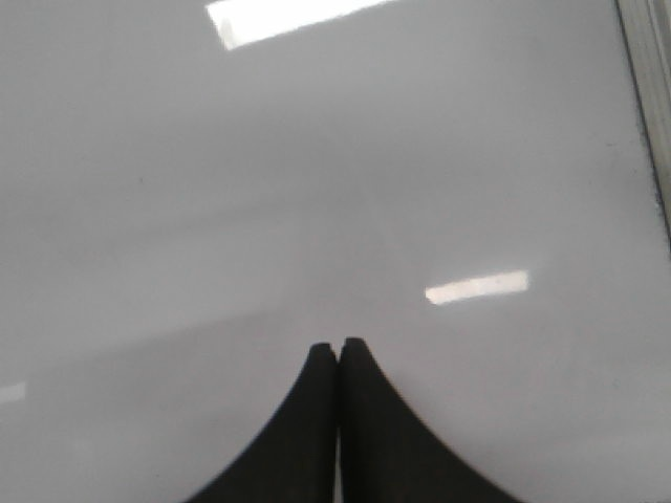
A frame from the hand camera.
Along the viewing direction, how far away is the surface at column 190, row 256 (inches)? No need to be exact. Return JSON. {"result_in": 7}
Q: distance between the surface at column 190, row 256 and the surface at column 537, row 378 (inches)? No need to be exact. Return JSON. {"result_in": 5}
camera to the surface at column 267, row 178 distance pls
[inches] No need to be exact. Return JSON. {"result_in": 7}
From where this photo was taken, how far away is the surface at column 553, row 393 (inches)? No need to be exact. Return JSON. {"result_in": 6}
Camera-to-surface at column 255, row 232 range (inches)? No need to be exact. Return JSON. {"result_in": 7}
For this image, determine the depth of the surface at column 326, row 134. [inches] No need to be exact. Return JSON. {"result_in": 6}
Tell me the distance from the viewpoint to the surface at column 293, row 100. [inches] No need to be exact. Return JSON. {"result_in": 6}
